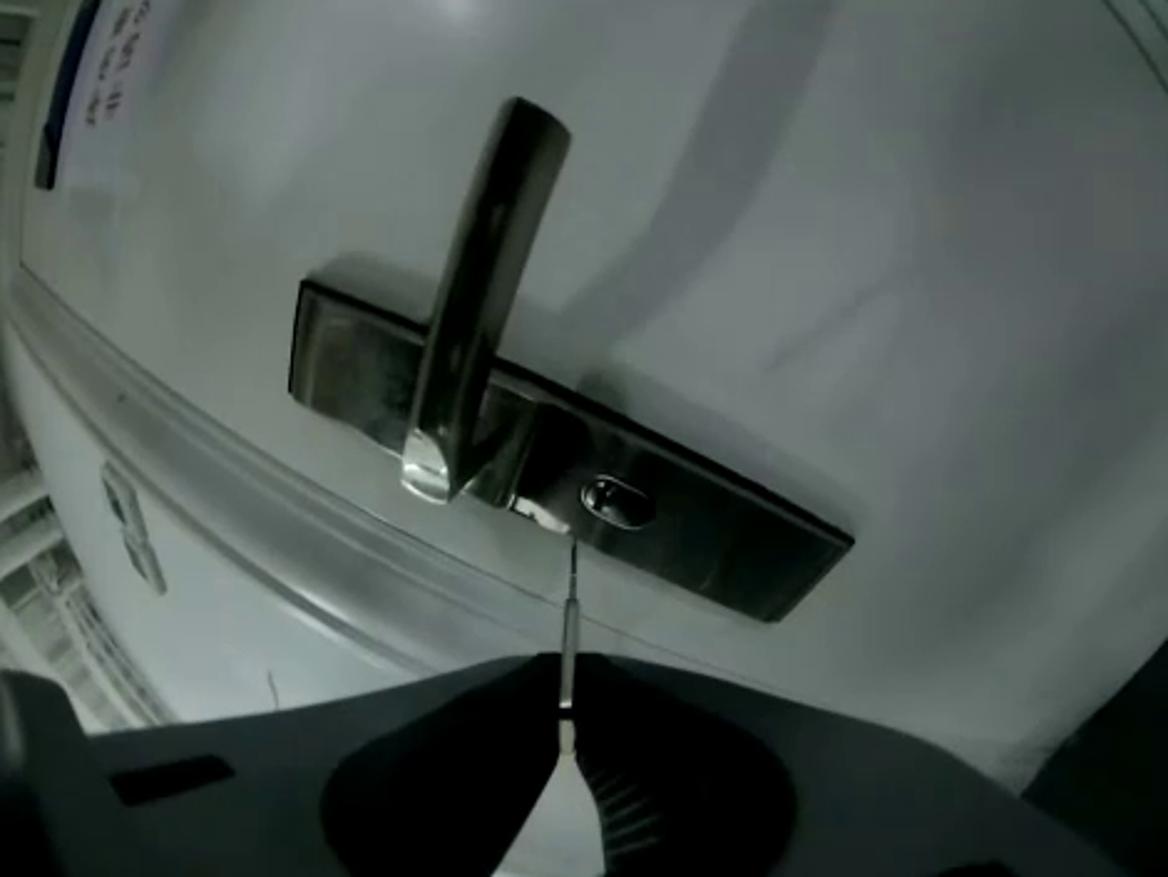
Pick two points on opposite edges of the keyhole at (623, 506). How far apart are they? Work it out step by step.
Physical span ≈ 3.7 cm
Endpoints: (585, 487), (652, 521)
Span in pixels = √((652 - 585)² + (521 - 487)²) = 75 px
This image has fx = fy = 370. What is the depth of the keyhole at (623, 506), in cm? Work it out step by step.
Distance = focal length · physical span / span in pixels = 370 · 3.7 / 75 = 18.3 cm
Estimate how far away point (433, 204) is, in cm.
14.4
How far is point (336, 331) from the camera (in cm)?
16.8
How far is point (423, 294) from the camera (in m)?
0.163
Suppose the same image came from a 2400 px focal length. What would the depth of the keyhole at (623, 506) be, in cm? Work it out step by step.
Distance = focal length · physical span / span in pixels = 2400 · 3.7 / 75 = 118.4 cm
